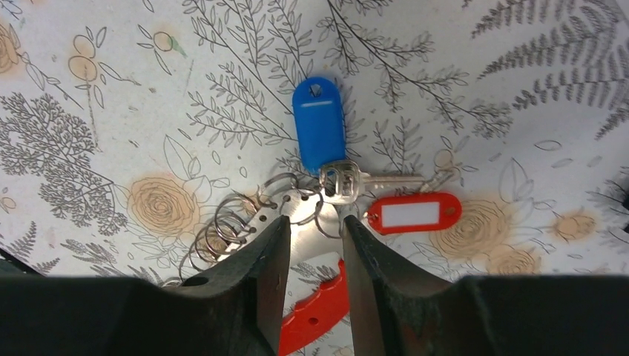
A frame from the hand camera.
(1) Should the robot shift its gripper right or left to close the space between the gripper and the small key at (350, 181)?
Solution: right
(2) Is the straight-line separation between the blue-tagged key at (317, 107) and the gripper's fingertips at most 40 millimeters? Answer yes or no.
Solution: no
(3) To be placed on the small key at (350, 181), does the blue-tagged key at (317, 107) have to go down or up in the frame?
Solution: down
